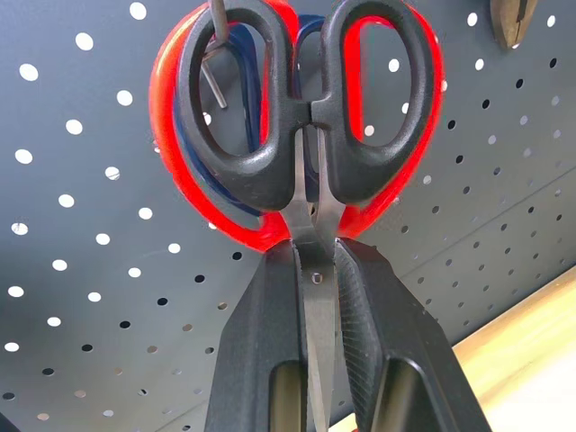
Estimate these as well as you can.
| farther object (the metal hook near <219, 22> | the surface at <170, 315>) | the surface at <170, 315> |
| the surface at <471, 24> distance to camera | 173 millimeters |
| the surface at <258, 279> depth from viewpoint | 75 millimeters |
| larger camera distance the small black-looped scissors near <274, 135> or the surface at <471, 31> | the surface at <471, 31> |
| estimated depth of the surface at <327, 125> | 80 millimeters |
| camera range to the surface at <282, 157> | 80 millimeters |
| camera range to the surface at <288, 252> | 83 millimeters |
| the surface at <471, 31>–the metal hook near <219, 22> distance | 154 millimeters |
